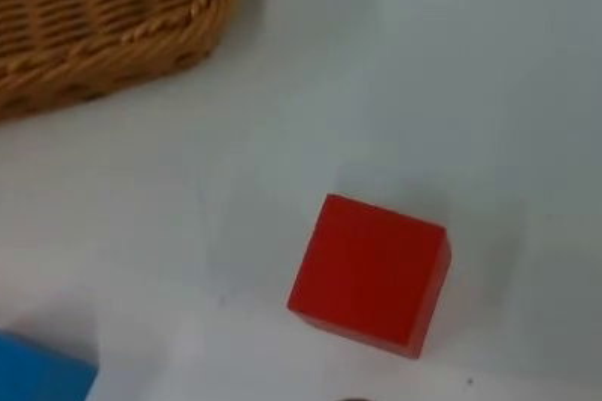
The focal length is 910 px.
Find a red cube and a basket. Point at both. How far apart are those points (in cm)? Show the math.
Red cube: pixel (370, 273), depth: about 34.5 cm
Basket: pixel (169, 26), depth: about 36.0 cm
Difference across the image: about 12.4 cm
Depth difference = 36.0 - 34.5 = 1.5 cm
Total distance = sqrt(difference across the image^2 + depth difference^2) = sqrt(12.4^2 + 1.5^2) = 12.5 cm
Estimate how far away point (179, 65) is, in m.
0.411
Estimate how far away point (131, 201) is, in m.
0.414
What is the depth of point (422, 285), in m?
0.343
